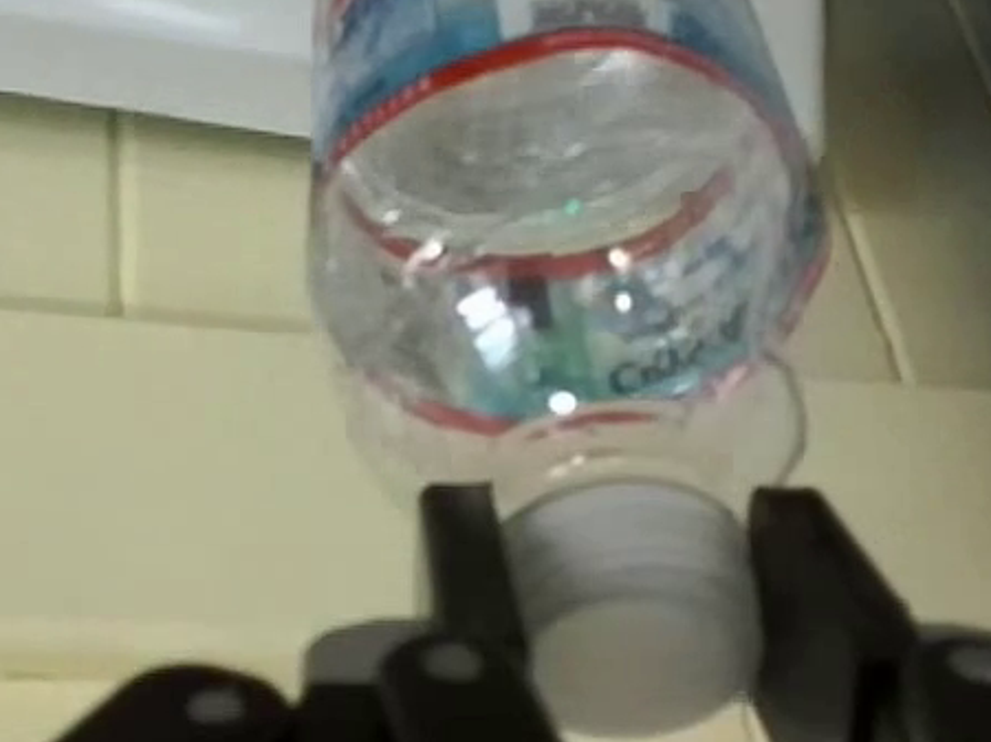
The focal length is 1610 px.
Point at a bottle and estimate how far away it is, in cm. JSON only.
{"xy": [569, 241], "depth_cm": 18.3}
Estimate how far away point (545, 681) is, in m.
0.164
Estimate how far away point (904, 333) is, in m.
0.517
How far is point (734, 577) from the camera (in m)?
0.161
